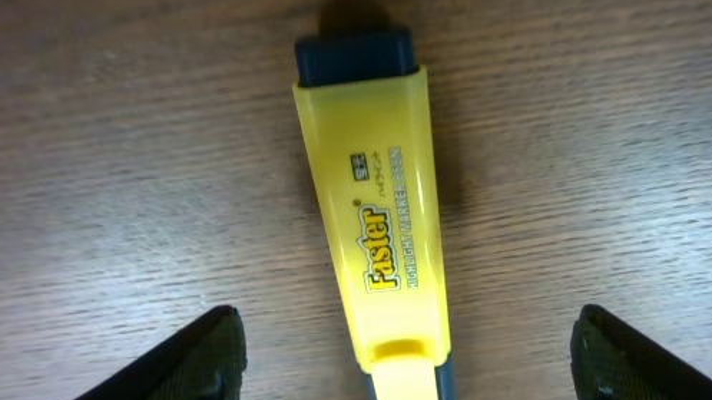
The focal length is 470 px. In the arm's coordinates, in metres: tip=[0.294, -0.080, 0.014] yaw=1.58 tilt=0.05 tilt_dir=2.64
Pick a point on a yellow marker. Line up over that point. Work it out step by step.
Yellow marker: pixel (363, 105)
Where the gripper would land: (408, 292)
Offset right in the picture ≈ -0.009 m
Offset up in the picture ≈ 0.044 m
Picture right, in the arm's axes = (cos(yaw), sin(yaw)) = (cos(1.58), sin(1.58)) = (-0.009, 1.000)
Picture up, in the arm's axes = (-sin(yaw), cos(yaw)) = (-1.000, -0.009)
Move = offset right × picture right + offset up × picture up = -0.009 × (-0.009, 1.000) + 0.044 × (-1.000, -0.009) = (-0.044, -0.009) m
Target = tip + move = (0.294, -0.080) + (-0.044, -0.009) = (0.250, -0.089) m
Length of the move = √((-0.044)² + (-0.009)²) = 0.045 m
Lined up before moving (within 0.02 m)? 0.045 ≥ 0.02, so no
